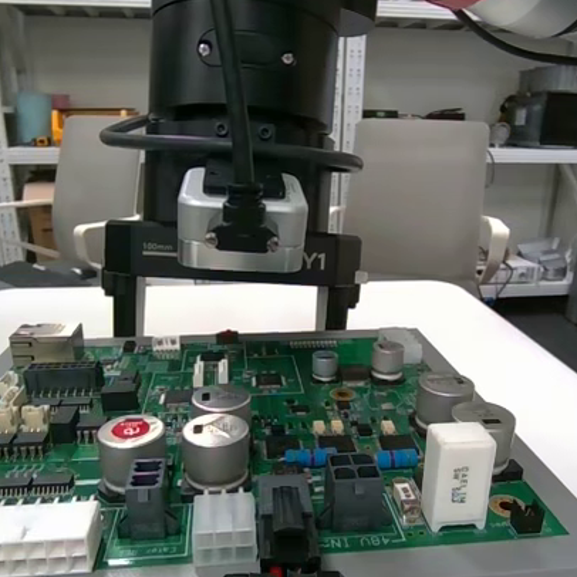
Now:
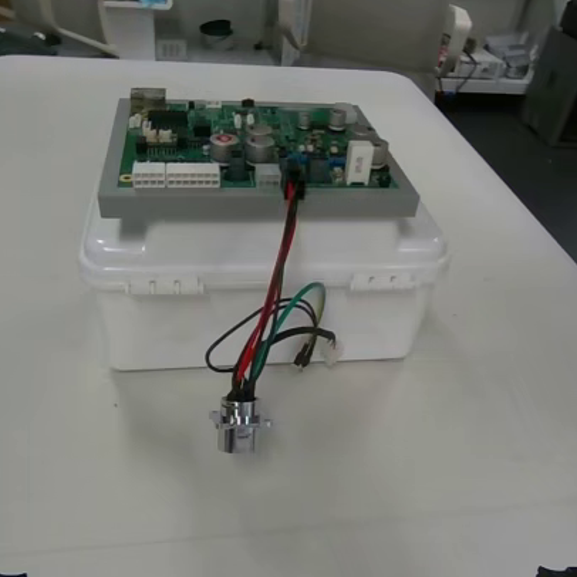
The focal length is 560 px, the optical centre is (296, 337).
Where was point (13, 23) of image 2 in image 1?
[56, 262]
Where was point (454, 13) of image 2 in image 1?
[489, 224]
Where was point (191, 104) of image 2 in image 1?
[129, 345]
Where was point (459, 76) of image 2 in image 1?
[497, 282]
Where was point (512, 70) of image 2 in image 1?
[550, 272]
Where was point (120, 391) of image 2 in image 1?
out of view
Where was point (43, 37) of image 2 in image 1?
[79, 272]
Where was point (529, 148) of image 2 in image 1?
out of view
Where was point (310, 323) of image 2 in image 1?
out of view
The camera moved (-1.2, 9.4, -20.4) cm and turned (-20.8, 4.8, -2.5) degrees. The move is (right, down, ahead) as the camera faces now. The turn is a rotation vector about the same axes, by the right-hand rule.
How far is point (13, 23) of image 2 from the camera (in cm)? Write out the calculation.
Same point in image 1: (56, 262)
Lens distortion: too large to triangulate
Depth by eye ≈ 178.7 cm
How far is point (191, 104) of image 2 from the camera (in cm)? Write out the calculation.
Same point in image 1: (129, 345)
Lens distortion: small
Corrected for the turn = (129, 345) rotated by (20.8, -4.8, 2.5) degrees = (67, 121)
Disparity in x = 67 − 191 = -124 px
Pixels from centre = 67 − 296 = -229 px
Depth = (focal length × move right − pixels from centre × move ahead) / disparity = (560 × (-1.2) − (-229) × (-20.4)) / (-124) = (-672 − 4671.6) / (-124) = -5343.6 / (-124) = 43.1 cm
